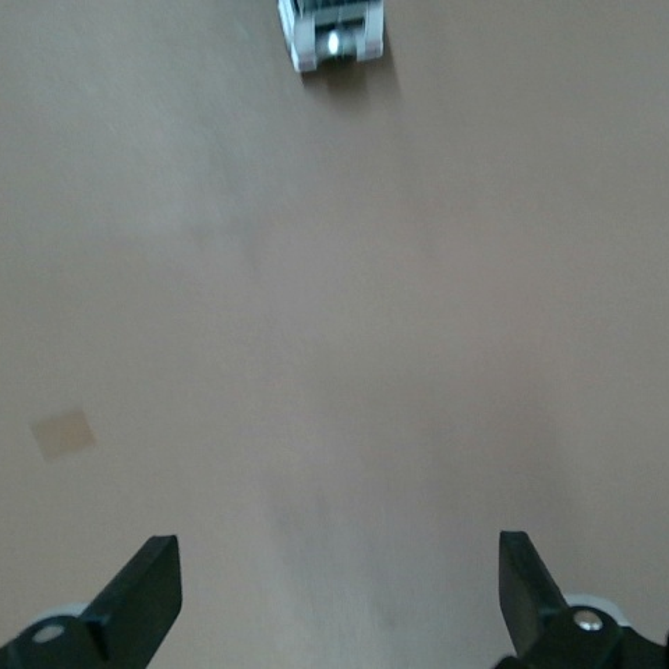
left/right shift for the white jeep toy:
1.8 cm to the left
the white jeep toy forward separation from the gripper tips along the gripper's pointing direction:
14.3 cm
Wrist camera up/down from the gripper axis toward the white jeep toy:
up
